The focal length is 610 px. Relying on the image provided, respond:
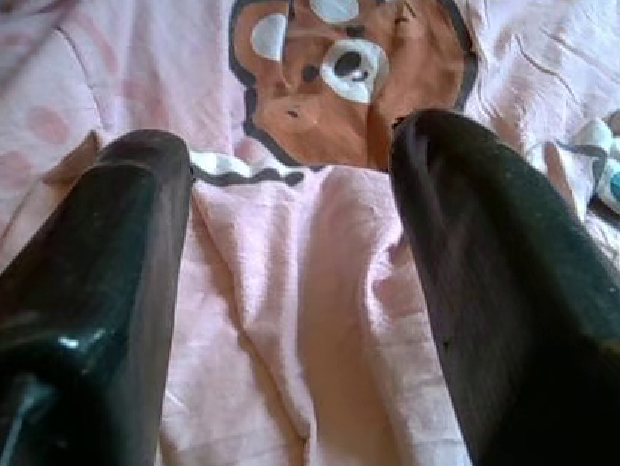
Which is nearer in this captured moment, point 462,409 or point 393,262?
point 462,409

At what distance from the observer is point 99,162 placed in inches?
3.04

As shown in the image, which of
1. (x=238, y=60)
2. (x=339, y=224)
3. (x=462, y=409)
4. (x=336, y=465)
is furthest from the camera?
(x=238, y=60)

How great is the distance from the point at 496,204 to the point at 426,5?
0.420 metres

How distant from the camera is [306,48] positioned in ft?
1.383

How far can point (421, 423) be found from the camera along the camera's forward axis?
241 millimetres

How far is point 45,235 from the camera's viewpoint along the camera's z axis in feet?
0.208

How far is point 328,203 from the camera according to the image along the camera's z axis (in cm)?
31.4

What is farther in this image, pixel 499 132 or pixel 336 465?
pixel 499 132

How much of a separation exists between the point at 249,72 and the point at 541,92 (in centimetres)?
20.3

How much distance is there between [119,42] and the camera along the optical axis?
1.122 ft

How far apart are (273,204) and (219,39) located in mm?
141

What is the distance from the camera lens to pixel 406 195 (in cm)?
9.4

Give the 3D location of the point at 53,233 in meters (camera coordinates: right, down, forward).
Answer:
(-0.028, 0.000, 0.063)

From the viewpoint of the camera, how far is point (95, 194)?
6.7cm

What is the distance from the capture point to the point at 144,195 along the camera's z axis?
0.225 feet

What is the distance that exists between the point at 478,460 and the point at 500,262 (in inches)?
1.19

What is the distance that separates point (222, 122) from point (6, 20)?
0.463ft

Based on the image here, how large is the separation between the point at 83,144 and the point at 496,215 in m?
0.264

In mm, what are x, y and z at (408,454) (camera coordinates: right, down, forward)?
(38, 87, 240)

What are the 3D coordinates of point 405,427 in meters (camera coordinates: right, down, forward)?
(0.037, 0.077, 0.241)

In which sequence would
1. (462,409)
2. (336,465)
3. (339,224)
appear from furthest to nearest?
(339,224) → (336,465) → (462,409)
